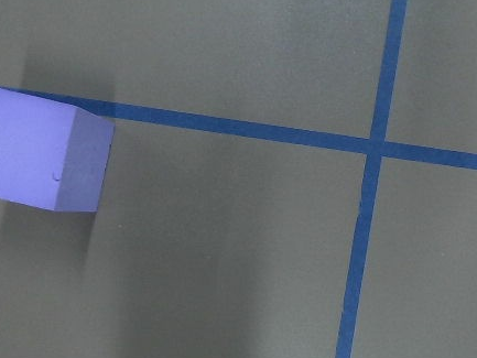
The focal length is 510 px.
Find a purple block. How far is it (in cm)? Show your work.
Pixel: (33, 151)
Opposite edges: (22, 202), (45, 99)
Apparent size = √((45 - 22)² + (202 - 99)²) = 106 px
True size ≈ 5.9 cm
Depth = focal length · true size / apparent size = 510 · 5.9 / 106 = 28.4 cm
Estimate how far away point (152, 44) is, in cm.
34.0
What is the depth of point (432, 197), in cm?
33.4
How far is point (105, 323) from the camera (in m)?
0.342
